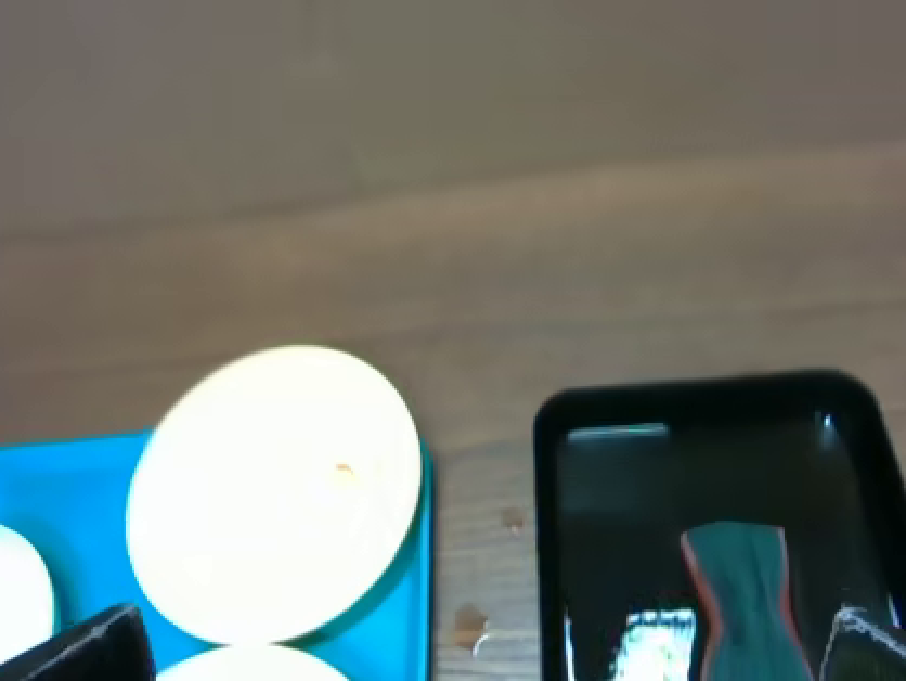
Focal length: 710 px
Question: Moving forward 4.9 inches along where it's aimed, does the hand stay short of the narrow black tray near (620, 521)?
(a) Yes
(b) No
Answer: (a) Yes

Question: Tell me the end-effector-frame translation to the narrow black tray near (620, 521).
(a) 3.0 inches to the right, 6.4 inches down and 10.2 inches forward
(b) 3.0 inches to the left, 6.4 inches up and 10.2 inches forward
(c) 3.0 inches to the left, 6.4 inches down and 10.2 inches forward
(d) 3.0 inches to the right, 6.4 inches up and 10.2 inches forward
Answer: (a) 3.0 inches to the right, 6.4 inches down and 10.2 inches forward

